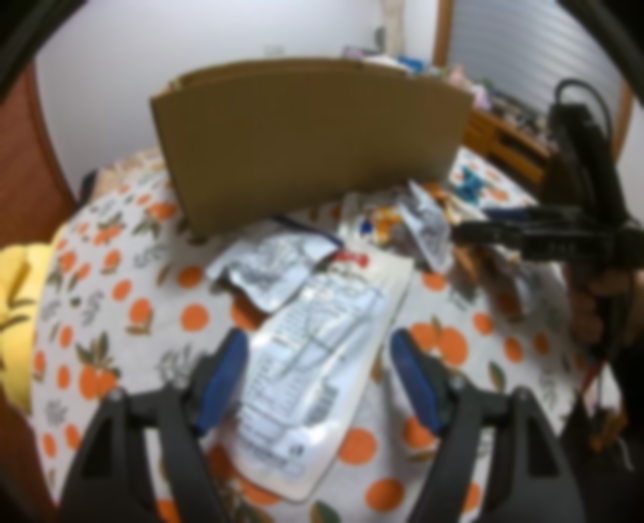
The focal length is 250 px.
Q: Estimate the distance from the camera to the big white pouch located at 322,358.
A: 117 mm
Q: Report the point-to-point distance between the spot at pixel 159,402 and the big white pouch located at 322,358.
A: 79 mm
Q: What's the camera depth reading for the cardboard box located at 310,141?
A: 163 mm
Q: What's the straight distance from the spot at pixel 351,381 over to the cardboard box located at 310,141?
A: 158 mm
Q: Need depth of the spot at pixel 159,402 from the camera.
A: 59 mm
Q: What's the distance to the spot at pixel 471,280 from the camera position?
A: 171 mm
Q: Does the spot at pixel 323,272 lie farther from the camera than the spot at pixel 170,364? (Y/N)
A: Y
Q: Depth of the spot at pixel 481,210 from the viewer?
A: 213 mm
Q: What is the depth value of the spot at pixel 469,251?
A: 181 mm
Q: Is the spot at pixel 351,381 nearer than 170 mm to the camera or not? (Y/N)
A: Y
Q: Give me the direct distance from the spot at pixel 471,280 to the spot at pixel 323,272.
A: 120 mm
